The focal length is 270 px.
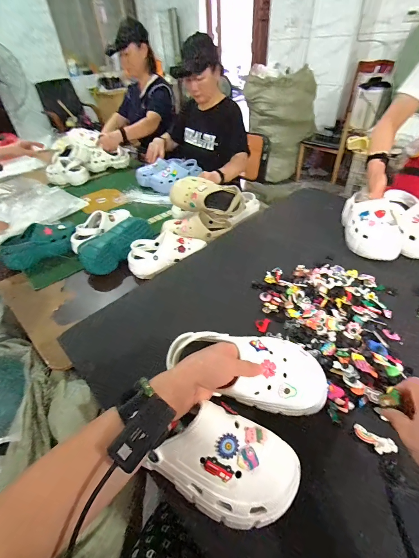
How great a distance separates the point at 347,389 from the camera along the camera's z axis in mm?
452

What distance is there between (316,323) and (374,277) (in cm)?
21.7

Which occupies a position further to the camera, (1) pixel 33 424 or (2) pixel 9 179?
(2) pixel 9 179

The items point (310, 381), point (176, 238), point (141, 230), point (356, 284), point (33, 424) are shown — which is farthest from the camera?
point (141, 230)

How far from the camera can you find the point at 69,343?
615 mm

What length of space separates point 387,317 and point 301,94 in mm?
2319

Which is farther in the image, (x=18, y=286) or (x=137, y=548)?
(x=18, y=286)

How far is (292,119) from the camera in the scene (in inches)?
91.73

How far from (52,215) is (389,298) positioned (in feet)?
4.008

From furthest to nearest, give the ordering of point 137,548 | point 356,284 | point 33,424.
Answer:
point 356,284, point 33,424, point 137,548

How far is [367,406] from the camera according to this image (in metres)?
0.438

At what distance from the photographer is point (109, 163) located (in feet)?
4.820

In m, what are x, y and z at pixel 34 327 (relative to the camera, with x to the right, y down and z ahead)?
(-0.468, 0.130, 0.735)

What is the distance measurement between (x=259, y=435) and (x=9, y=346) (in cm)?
73.1

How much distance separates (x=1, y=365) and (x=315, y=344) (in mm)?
699

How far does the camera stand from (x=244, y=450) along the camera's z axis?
32.7 centimetres

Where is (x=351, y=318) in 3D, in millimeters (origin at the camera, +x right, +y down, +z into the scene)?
(295, 83, 571)

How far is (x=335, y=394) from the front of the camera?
44.9 centimetres

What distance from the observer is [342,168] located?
243.3 cm

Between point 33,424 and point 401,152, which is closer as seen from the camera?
point 33,424

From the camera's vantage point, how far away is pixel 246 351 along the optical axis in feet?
1.310

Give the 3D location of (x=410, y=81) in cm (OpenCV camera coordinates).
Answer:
(56.2, -55.2, 76.8)

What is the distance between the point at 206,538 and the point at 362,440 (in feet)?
0.968
